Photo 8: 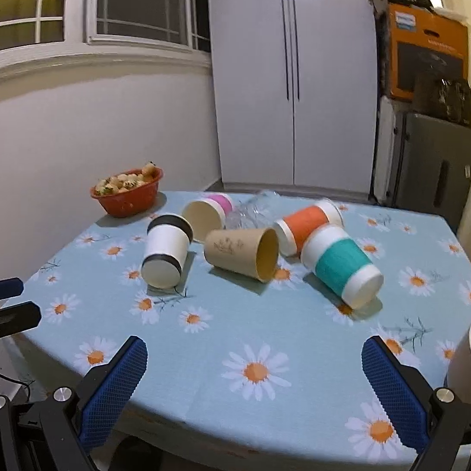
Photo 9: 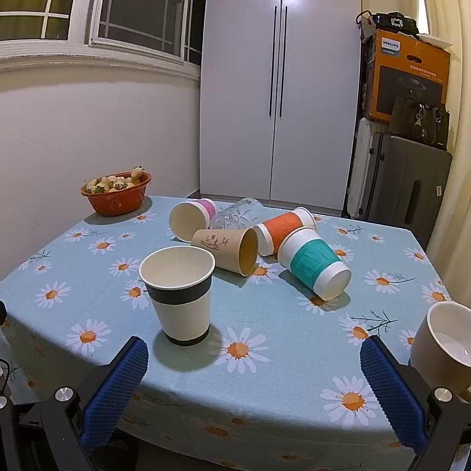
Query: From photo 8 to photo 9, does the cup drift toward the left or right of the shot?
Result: Left
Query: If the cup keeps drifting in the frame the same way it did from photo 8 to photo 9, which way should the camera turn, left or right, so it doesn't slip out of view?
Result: Left
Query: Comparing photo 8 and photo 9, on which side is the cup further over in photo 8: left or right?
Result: Right
